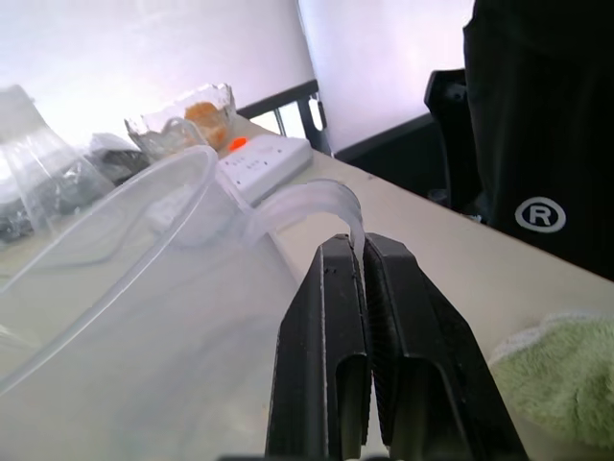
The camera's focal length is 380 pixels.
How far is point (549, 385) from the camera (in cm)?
15.0
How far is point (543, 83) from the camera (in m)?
0.326
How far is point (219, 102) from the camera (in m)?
0.589
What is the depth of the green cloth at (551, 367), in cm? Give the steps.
Physical size ≈ 4.8 cm
Edge pixels: (551, 318), (551, 435)
Apparent size = 435 - 318 = 117 px
Distance = focal length * physical size / apparent size = 380 * 4.8 / 117 = 15.6 cm
